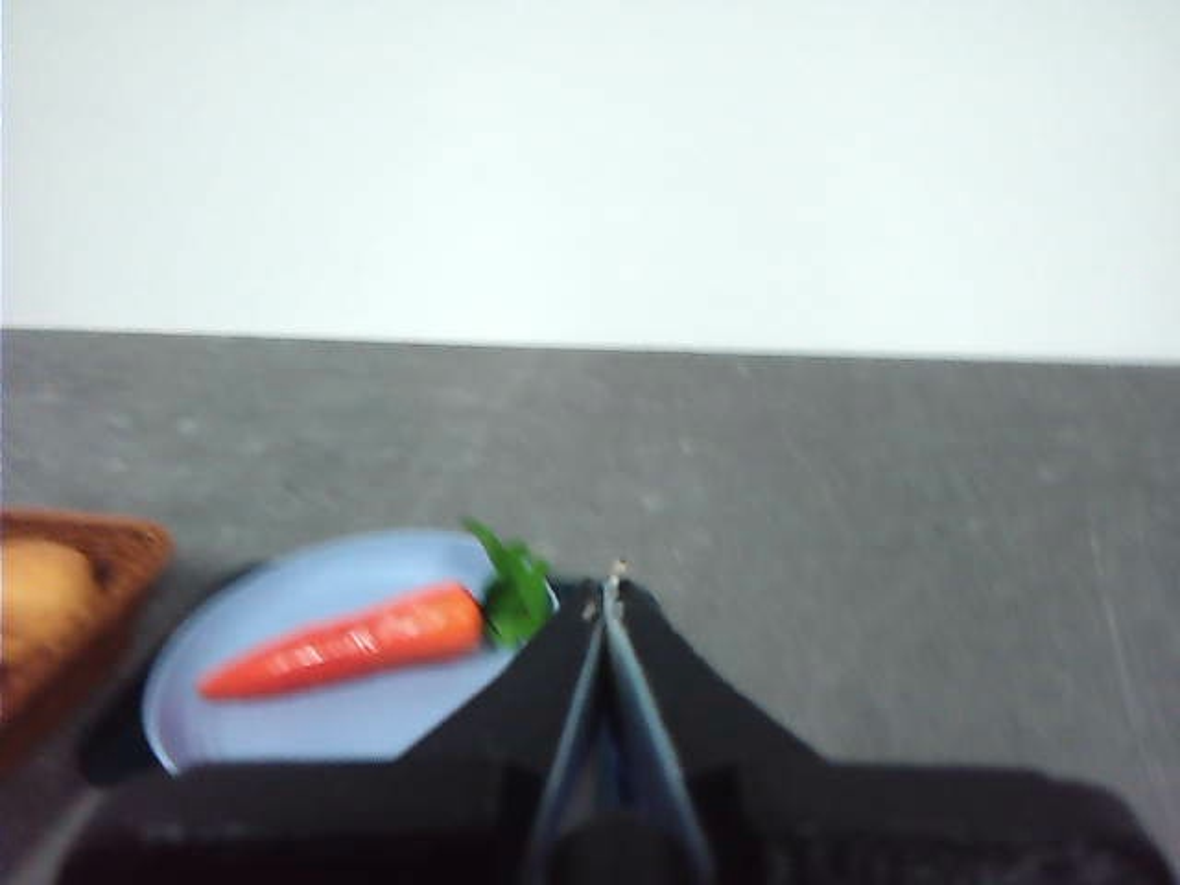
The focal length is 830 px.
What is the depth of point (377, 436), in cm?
67.1
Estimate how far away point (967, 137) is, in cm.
68.8
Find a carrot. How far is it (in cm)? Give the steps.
Location: (436, 622)
Endpoints: (202, 680), (479, 611)
Size in pixels = sqrt((479 - 202)^2 + (680 - 611)^2) = 285 px
Actual size: about 13.9 cm
Distance from the camera = focal length * actual size / size in pixels = 830 * 13.9 / 285 = 40.5 cm
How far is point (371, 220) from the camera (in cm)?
79.5
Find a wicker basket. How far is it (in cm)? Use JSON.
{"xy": [129, 548], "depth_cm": 45.2}
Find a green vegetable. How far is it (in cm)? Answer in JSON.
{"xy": [519, 607], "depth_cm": 43.7}
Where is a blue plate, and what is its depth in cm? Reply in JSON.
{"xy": [371, 718], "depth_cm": 40.8}
